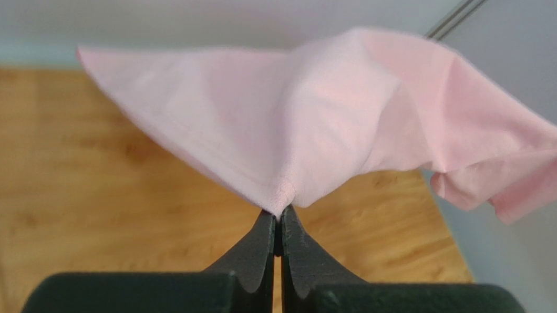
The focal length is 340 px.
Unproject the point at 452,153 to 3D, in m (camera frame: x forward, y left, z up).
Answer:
(0.330, -0.170, 0.003)

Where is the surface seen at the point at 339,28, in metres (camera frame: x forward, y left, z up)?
(0.733, -0.131, 0.273)

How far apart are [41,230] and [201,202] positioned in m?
0.206

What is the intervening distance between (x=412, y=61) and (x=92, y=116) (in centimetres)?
44.3

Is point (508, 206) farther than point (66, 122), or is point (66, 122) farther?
point (66, 122)

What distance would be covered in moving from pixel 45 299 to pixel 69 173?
49.6 cm

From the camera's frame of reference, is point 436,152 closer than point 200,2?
Yes

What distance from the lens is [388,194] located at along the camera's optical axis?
2.448ft

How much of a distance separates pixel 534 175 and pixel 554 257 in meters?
0.445

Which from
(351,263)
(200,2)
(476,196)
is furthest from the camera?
(351,263)

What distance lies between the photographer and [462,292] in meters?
0.031

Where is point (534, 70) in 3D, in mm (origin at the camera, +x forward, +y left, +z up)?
(691, -522, 175)

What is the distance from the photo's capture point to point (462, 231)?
0.816m

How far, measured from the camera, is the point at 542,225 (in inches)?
27.25

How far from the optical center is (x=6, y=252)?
0.384 m

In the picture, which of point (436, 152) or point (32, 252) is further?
point (32, 252)

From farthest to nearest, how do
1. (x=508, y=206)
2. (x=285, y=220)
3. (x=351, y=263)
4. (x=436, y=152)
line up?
(x=351, y=263)
(x=508, y=206)
(x=436, y=152)
(x=285, y=220)

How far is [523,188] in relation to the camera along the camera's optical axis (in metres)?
0.384

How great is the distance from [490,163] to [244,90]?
285 millimetres

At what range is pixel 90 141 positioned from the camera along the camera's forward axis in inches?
19.13

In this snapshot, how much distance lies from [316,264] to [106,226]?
441mm

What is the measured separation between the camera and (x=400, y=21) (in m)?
0.783

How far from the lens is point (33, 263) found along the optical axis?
392 millimetres
